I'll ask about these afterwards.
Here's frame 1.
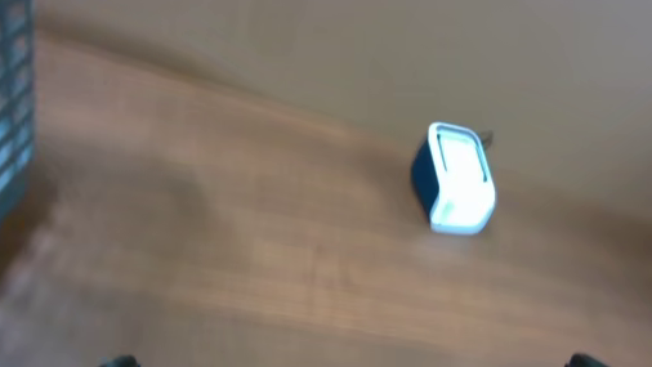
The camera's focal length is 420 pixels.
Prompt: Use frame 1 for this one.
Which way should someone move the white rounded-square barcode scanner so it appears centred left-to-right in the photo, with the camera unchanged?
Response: Left.

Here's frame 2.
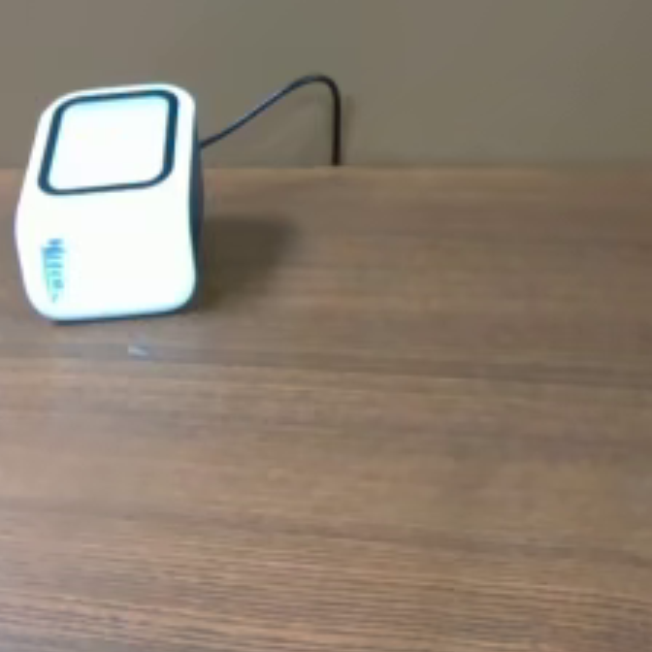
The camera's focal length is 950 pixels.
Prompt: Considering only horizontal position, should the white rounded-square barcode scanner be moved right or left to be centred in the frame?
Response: Right.

